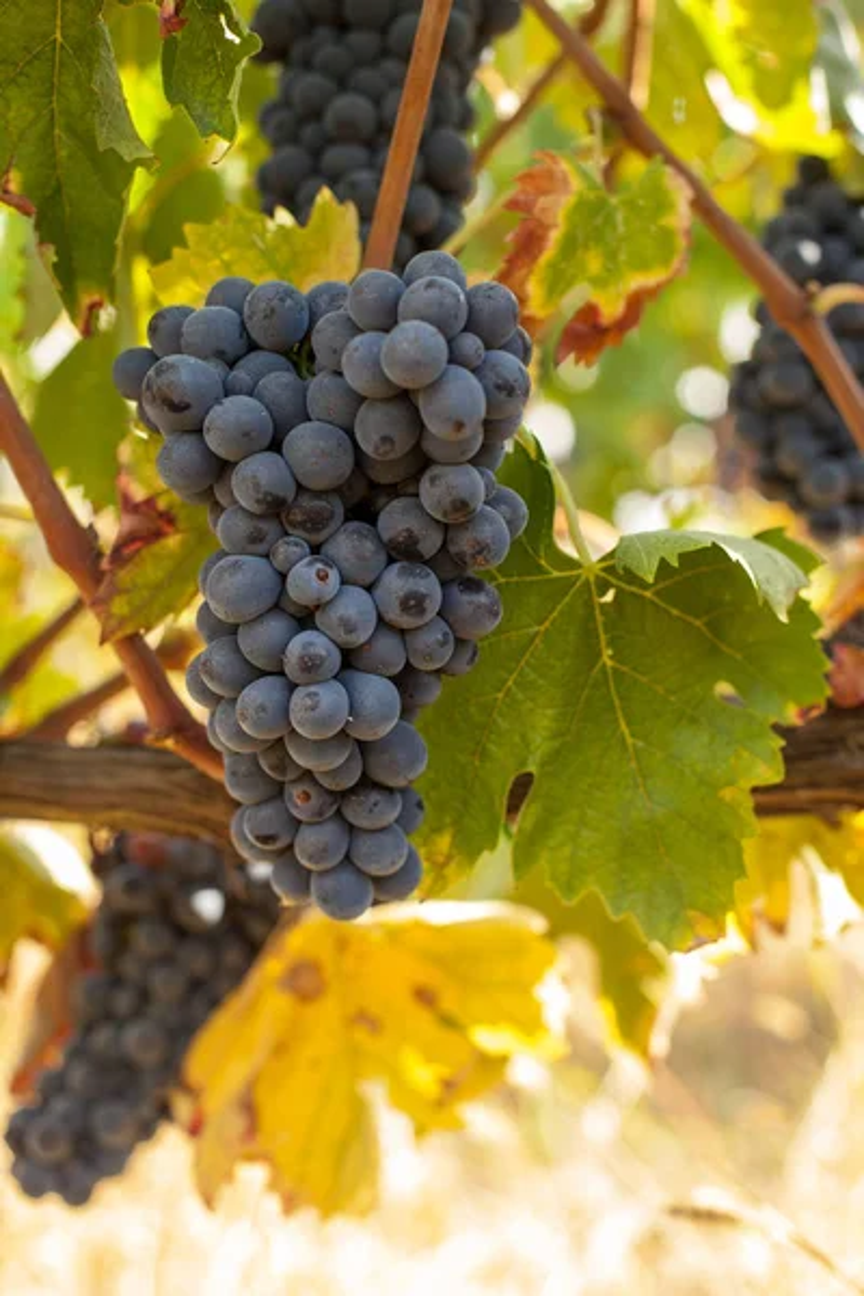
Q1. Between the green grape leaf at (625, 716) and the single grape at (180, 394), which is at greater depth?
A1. I think the green grape leaf.

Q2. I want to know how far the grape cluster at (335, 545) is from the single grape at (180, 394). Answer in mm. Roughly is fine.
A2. Approximately 44 millimetres.

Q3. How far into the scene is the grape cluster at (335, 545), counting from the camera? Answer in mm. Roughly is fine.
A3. 393 millimetres.

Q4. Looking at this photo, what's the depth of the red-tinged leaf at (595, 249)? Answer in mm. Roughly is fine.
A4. Maybe 518 millimetres.

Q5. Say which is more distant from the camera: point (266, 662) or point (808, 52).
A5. Point (808, 52) is further away.

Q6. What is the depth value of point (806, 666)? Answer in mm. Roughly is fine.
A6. Maybe 478 millimetres.

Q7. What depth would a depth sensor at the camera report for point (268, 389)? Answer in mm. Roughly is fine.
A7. It's roughly 398 millimetres from the lens.

